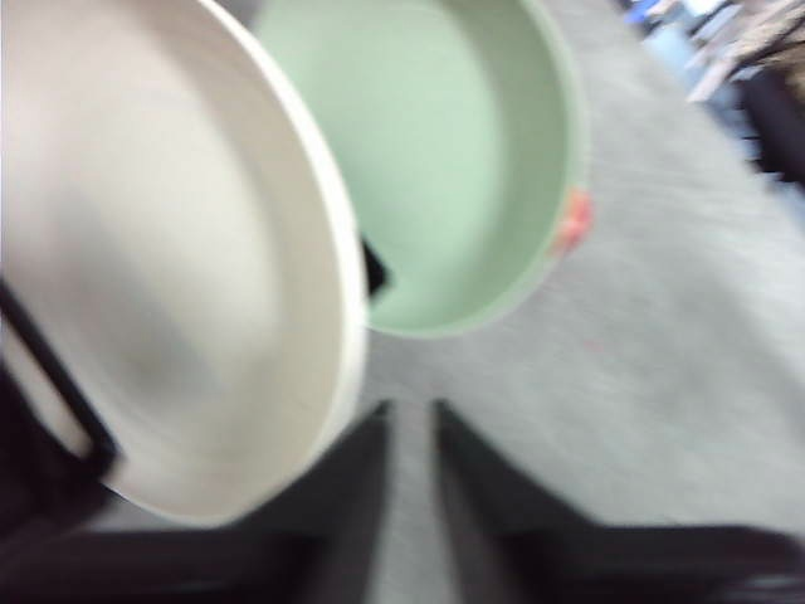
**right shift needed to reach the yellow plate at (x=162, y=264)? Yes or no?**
No.

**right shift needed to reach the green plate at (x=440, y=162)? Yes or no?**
Yes.

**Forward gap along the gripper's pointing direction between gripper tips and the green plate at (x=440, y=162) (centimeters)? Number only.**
20.1

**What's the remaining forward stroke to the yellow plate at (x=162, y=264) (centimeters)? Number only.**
10.9

